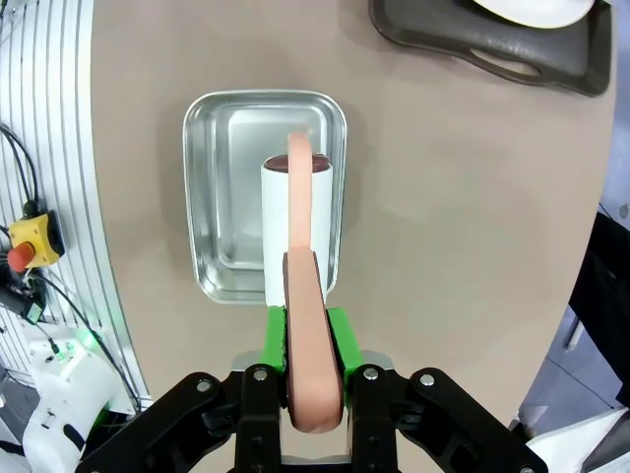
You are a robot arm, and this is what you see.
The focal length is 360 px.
Operator: Estimate depth: the point at column 101, row 252. (in m)
Robot: About 0.51 metres
Operator: Estimate depth: the point at column 279, row 129. (in m)
Robot: About 0.31 metres
Operator: Estimate depth: the roller handle at column 300, row 207. (in m)
Robot: About 0.19 metres
Operator: Estimate depth: the pan at column 221, row 197. (in m)
Robot: About 0.33 metres
Operator: Estimate depth: the point at column 76, row 258. (in m)
Robot: About 0.51 metres
